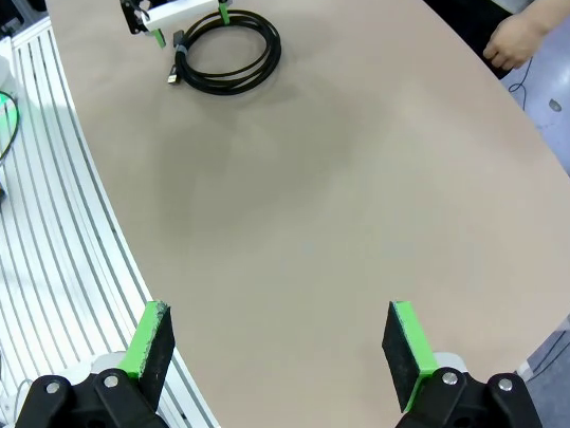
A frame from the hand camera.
The z-distance from the camera to the spot at 117,69 is 0.518 m.
The camera depth at the spot at 543,386 is 1.141 m.
Taking depth into account, the spot at 251,153 and the spot at 246,298 are 0.178 m apart.
Measured from the camera, the closer of the spot at 30,33 and the spot at 246,298 is the spot at 246,298.
The spot at 367,2 appears at a camera distance of 0.570 m.
The camera sees the spot at 251,153 at a depth of 0.476 m.
Seen from the camera, the spot at 403,218 lies at a depth of 0.455 m.
